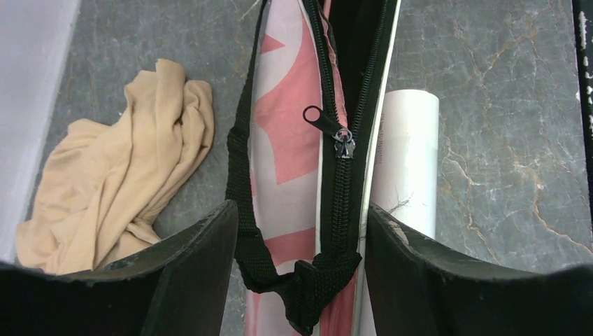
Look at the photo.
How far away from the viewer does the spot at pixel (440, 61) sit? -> 0.361 m
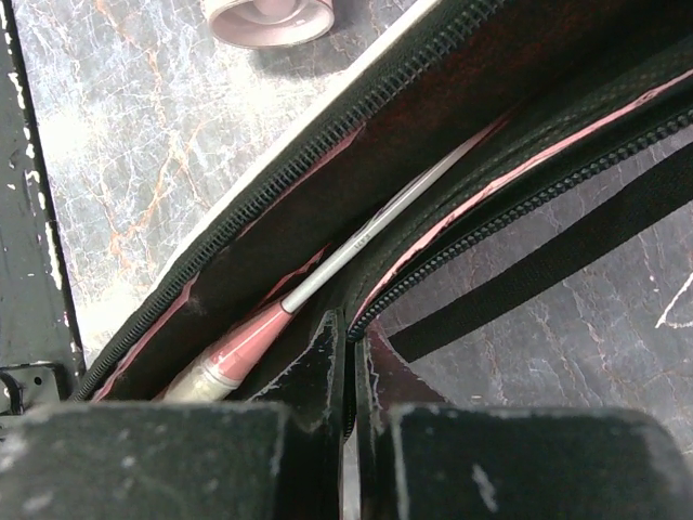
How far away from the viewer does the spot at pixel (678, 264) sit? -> 0.252 m
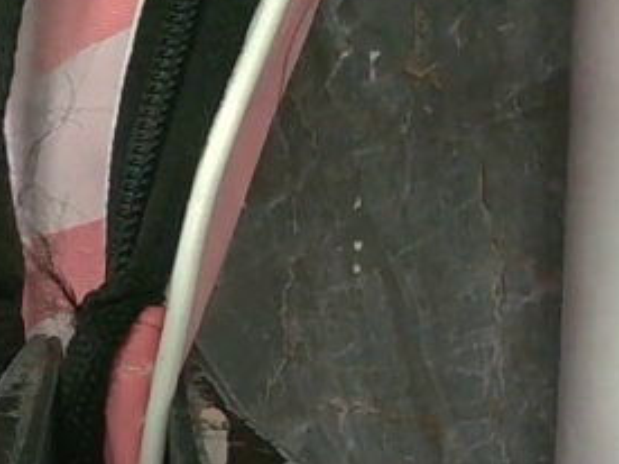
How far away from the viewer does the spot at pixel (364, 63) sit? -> 0.321 m
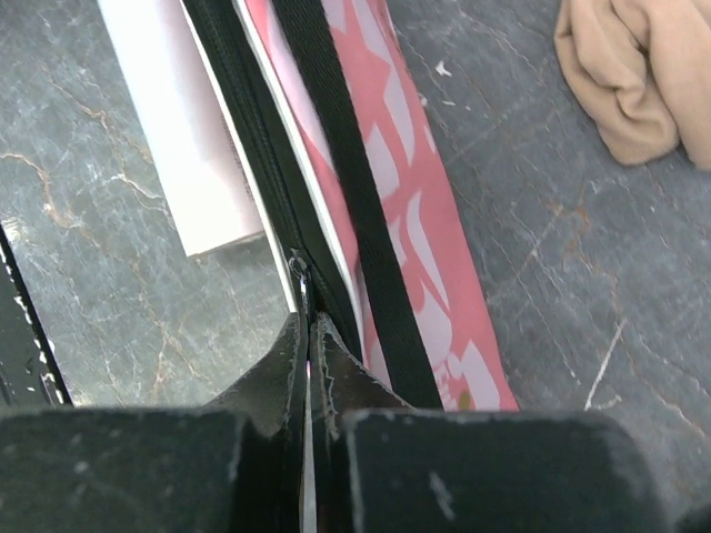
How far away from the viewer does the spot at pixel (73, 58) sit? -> 0.336 m
